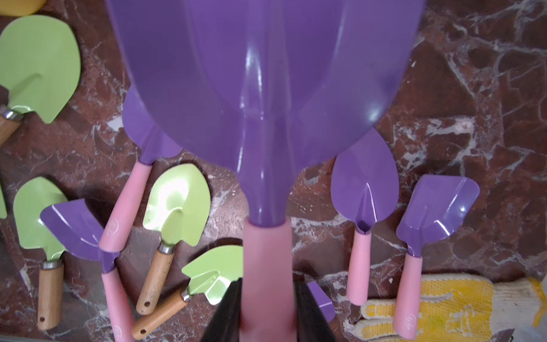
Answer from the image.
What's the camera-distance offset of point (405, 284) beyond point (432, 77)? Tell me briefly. I'd say 4.3 centimeters.
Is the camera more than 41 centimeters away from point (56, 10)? no
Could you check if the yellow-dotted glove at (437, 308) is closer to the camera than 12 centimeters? no
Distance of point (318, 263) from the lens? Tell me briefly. Approximately 27.5 centimeters.
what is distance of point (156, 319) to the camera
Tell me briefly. 26.1 centimeters or so.
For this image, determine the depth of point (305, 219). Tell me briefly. Point (305, 219) sits about 25.8 centimeters away.
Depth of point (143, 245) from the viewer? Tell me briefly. Its depth is about 26.7 centimeters.
